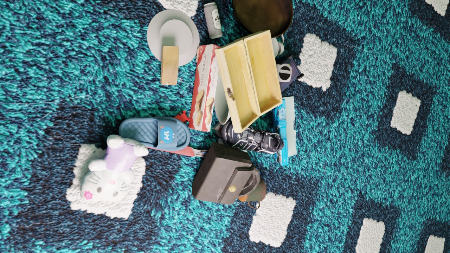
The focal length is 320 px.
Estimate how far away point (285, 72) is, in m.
1.099
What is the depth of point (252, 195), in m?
1.117
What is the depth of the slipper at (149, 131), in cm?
95.4
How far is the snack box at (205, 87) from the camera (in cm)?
103.3
